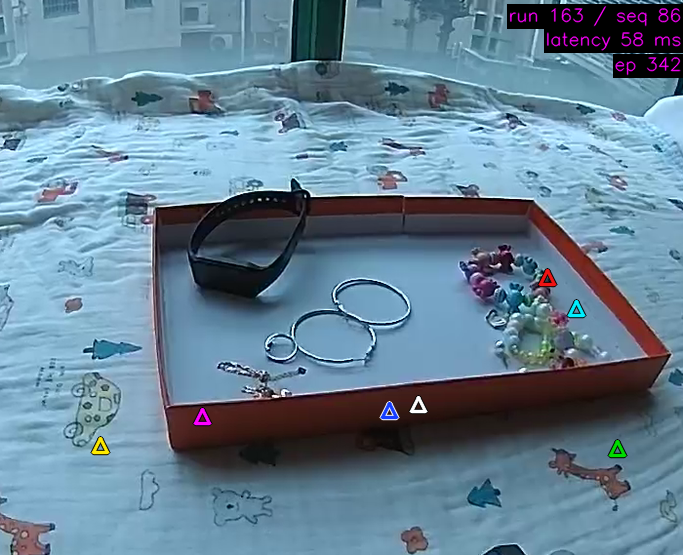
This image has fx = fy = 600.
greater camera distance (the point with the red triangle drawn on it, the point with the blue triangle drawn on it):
the point with the red triangle drawn on it
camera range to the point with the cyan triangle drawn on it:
41 centimeters
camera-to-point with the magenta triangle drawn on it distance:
26 centimeters
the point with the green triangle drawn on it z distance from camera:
30 centimeters
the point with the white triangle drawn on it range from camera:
29 centimeters
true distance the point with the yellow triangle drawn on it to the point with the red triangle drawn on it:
31 centimeters
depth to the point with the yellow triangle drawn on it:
26 centimeters
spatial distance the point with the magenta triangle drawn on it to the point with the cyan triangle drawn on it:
28 centimeters
